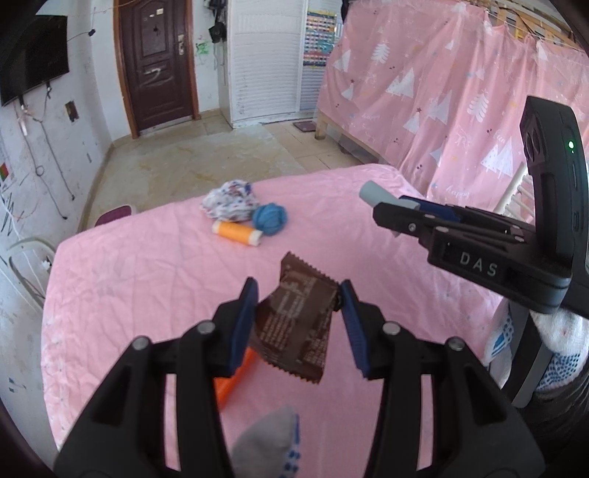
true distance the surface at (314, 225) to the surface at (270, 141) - 190.0 cm
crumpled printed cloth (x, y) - (230, 200)
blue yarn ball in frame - yes
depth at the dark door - 160.2 cm
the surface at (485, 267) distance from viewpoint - 7.5 cm
